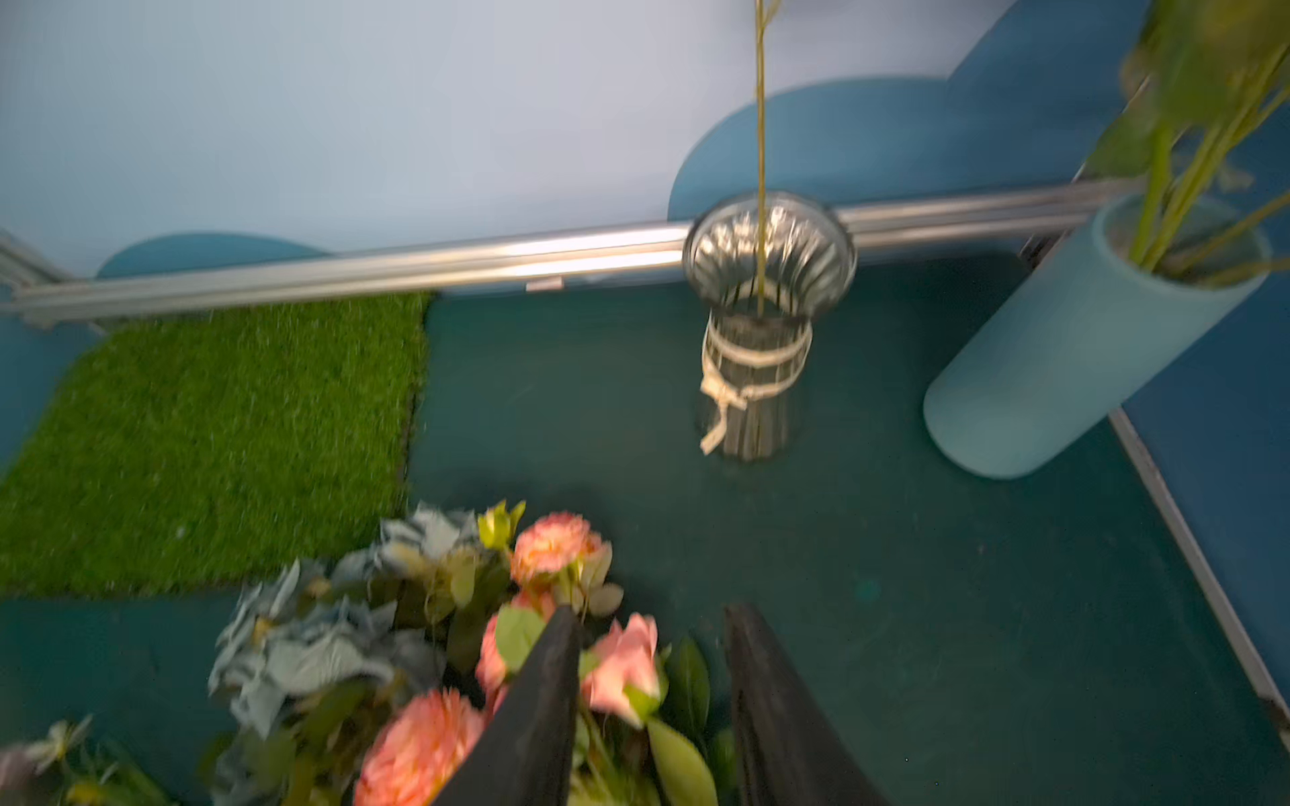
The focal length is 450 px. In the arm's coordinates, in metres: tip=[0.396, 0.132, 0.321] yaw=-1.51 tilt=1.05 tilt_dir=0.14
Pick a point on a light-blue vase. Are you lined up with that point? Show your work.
Light-blue vase: at (1095, 323)
Spot straight below the gripper: (706, 685)
Gap right in the image ~ 0.230 m
Gap up in the image ~ 0.154 m
Image right, in the arm's axes = (cos(yaw), sin(yaw)) = (cos(-1.51), sin(-1.51)) = (0.061, -0.998)
Image up, in the arm's axes = (-sin(yaw), cos(yaw)) = (0.998, 0.061)
Move = gap right * image right + gap up * image up = 0.230 * (0.061, -0.998) + 0.154 * (0.998, 0.061) = (0.168, -0.220) m
Target = tip + move = (0.396, 0.132) + (0.168, -0.220) = (0.564, -0.088) m
Distance to move = sqrt(0.168**2 + (-0.220)**2) = 0.277 m
Lined up (within 0.02 m)? 0.277 >= 0.02, so no
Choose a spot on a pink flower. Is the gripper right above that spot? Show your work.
Pink flower: at (625, 650)
Spot straight below the gripper: (706, 685)
Gap right in the image ~ -0.055 m
Gap up in the image ~ 0.018 m
Image right, in the arm's axes = (cos(yaw), sin(yaw)) = (cos(-1.51), sin(-1.51)) = (0.061, -0.998)
Image up, in the arm's axes = (-sin(yaw), cos(yaw)) = (0.998, 0.061)
Move = gap right * image right + gap up * image up = -0.055 * (0.061, -0.998) + 0.018 * (0.998, 0.061) = (0.015, 0.056) m
Target = tip + move = (0.396, 0.132) + (0.015, 0.056) = (0.411, 0.188) m
Distance to move = sqrt(0.015**2 + 0.056**2) = 0.058 m
Lined up (within 0.02 m)? 0.058 >= 0.02, so no
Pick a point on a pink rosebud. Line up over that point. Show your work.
Pink rosebud: at (557, 541)
Spot straight below the gripper: (706, 685)
Gap right in the image ~ -0.110 m
Gap up in the image ~ 0.089 m
Image right, in the arm's axes = (cos(yaw), sin(yaw)) = (cos(-1.51), sin(-1.51)) = (0.061, -0.998)
Image up, in the arm's axes = (-sin(yaw), cos(yaw)) = (0.998, 0.061)
Move = gap right * image right + gap up * image up = -0.110 * (0.061, -0.998) + 0.089 * (0.998, 0.061) = (0.082, 0.115) m
Target = tip + move = (0.396, 0.132) + (0.082, 0.115) = (0.478, 0.247) m
Distance to move = sqrt(0.082**2 + 0.115**2) = 0.141 m
Lined up before moving (within 0.02 m)? 0.141 >= 0.02, so no
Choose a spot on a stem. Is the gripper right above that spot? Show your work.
Stem: at (1162, 146)
Spot straight below the gripper: (706, 685)
Gap right in the image ~ 0.213 m
Gap up in the image ~ 0.174 m
Image right, in the arm's axes = (cos(yaw), sin(yaw)) = (cos(-1.51), sin(-1.51)) = (0.061, -0.998)
Image up, in the arm's axes = (-sin(yaw), cos(yaw)) = (0.998, 0.061)
Move = gap right * image right + gap up * image up = 0.213 * (0.061, -0.998) + 0.174 * (0.998, 0.061) = (0.187, -0.202) m
Target = tip + move = (0.396, 0.132) + (0.187, -0.202) = (0.583, -0.070) m
Distance to move = sqrt(0.187**2 + (-0.202)**2) = 0.275 m
Lined up (within 0.02 m)? 0.275 >= 0.02, so no
